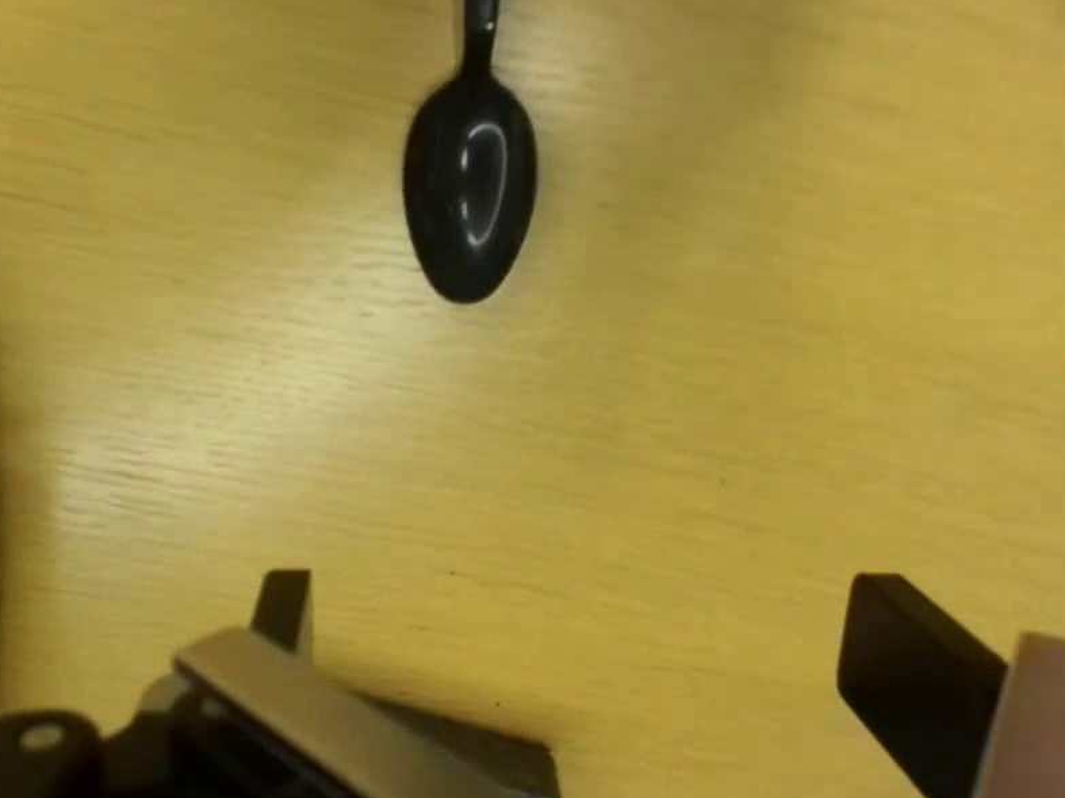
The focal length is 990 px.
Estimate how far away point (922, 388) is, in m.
0.306
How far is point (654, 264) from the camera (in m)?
0.285
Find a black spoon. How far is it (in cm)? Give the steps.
Location: (472, 137)
Opposite edges: (409, 137), (533, 137)
Apparent size = 533 - 409 = 124 px
Real size ~ 3.2 cm
Distance from the camera = focal length * real size / apparent size = 990 * 3.2 / 124 = 25.5 cm
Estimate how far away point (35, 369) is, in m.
0.295
